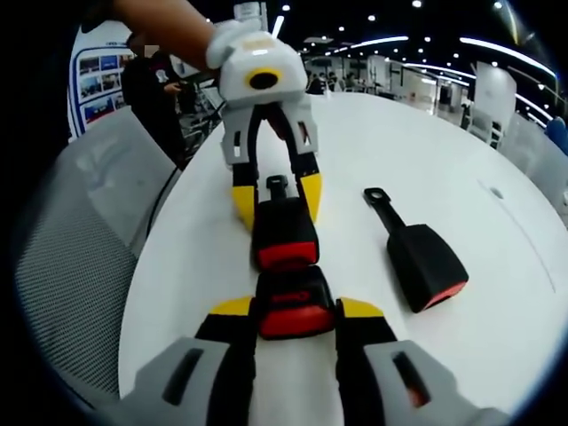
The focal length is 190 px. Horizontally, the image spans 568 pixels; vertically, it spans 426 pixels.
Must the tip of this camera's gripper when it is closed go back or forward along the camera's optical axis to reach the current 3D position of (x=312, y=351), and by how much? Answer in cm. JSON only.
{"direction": "back", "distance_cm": 2.3}

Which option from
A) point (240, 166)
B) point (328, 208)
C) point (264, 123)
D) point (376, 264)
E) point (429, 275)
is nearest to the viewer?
point (429, 275)

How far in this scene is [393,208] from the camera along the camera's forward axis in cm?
19.8

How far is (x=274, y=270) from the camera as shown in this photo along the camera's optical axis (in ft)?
0.43

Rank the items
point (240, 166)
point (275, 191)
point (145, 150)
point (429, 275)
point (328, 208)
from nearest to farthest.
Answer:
point (429, 275), point (240, 166), point (328, 208), point (275, 191), point (145, 150)

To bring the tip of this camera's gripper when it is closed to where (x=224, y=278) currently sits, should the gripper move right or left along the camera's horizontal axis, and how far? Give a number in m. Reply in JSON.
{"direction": "left", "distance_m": 0.061}

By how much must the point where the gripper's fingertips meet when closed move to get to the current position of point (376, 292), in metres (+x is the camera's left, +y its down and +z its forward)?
(-0.064, -0.003, 0.003)

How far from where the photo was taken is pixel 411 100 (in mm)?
3948

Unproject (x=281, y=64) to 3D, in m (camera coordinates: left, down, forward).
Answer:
(0.006, -0.113, 0.104)

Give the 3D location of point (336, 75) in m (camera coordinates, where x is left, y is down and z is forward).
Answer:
(-1.432, -4.384, 4.454)

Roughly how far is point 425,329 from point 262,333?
121mm

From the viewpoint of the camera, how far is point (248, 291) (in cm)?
14.0

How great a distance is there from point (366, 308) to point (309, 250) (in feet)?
0.20

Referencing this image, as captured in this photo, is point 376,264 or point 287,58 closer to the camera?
point 287,58

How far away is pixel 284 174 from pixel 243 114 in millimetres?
124

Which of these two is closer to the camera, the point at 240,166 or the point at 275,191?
the point at 240,166

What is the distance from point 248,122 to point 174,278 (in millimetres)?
168

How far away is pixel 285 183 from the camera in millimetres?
242

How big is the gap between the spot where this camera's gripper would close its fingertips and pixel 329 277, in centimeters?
3.6

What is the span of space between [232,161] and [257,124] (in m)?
0.05

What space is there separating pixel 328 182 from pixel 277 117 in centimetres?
11.1

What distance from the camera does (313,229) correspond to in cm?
14.7

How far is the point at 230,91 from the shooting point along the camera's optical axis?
12.1 centimetres

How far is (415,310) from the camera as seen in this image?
104 mm

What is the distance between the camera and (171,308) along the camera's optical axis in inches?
5.00

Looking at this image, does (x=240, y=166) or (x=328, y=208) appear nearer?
(x=240, y=166)

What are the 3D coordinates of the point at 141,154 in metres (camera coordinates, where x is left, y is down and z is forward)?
(0.277, -0.117, 0.252)
